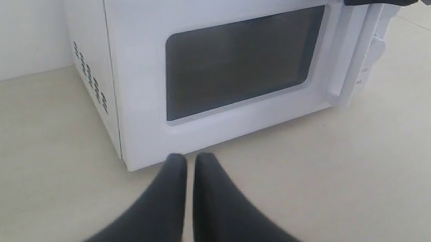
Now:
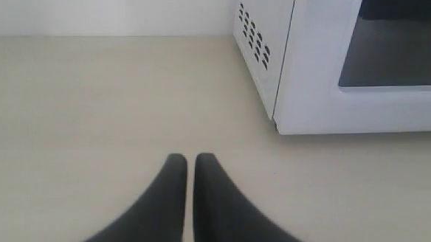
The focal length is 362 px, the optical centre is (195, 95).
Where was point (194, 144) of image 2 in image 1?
[53, 204]
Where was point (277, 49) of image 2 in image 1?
[110, 101]
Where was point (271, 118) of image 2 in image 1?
[121, 157]
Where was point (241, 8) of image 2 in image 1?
[75, 47]
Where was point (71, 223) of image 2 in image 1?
out of view
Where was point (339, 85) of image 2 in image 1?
[168, 120]
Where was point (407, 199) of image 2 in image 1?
hidden
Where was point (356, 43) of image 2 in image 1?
[170, 88]
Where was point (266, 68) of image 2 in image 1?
[106, 113]
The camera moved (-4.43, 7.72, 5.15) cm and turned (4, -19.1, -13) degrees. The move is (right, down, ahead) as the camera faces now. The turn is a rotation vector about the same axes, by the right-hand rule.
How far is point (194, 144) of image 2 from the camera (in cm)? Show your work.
Match in image 1: (53, 204)
Lens distortion: small
Without the rotation = (53, 204) rotated by (-4, 19.1, 13) degrees = (156, 202)
Shift in y = 202 - 144 = 58 px
Pixels from centre = 202 - 95 = 107 px
Depth = (focal length * move down - pixels from centre * move ahead) / shift = (362 * 7.72 - 107 * 5.15) / 58 = (2794.64 - 551.05) / 58 = 2243.59 / 58 = 38.7 cm
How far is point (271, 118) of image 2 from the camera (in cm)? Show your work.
Match in image 1: (121, 157)
Lens distortion: small
Without the rotation = (121, 157) rotated by (-4, 19.1, 13) degrees = (227, 177)
Shift in y = 177 - 118 = 59 px
Pixels from centre = 177 - 95 = 82 px
Depth = (focal length * move down - pixels from centre * move ahead) / shift = (362 * 7.72 - 82 * 5.15) / 59 = (2794.64 - 422.3) / 59 = 2372.34 / 59 = 40.2 cm
